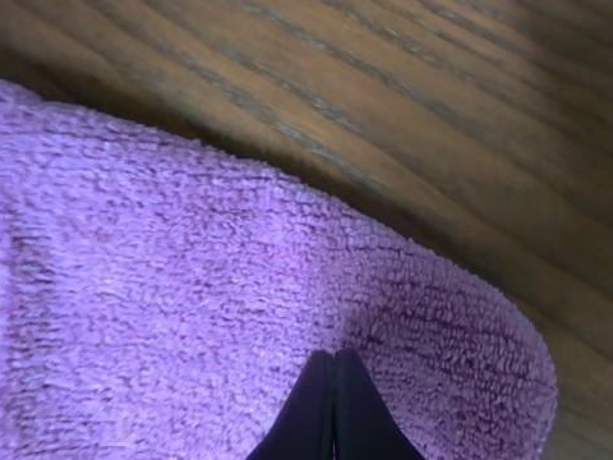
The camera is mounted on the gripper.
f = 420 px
the depth at the spot at pixel (312, 54), in cm? Leave out the unit. Answer: 12.4
how far apart the spot at pixel (267, 91) and the spot at pixel (469, 110)
Measure in cm. Leave out the unit. Answer: 6.1
What distance separates the spot at pixel (331, 231) from the camera, in cm? Leave out the unit. Answer: 10.9
What's the z-distance of the spot at pixel (90, 217) from the camera, in cm? Leave out the unit. Answer: 11.5
How far off is the spot at pixel (75, 263) from whoever took this picture, in cm? Leave out the unit. Answer: 11.9
please estimate depth for the spot at pixel (376, 355)
Measure in cm. Leave out the unit. Answer: 11.1
What depth would a depth sensor at the camera report for the spot at pixel (469, 110), in cm? Leave out the unit. Answer: 12.0
How far away does the spot at pixel (267, 91) sit from the point where this was shot, in cm? Leave out the unit. Answer: 12.6
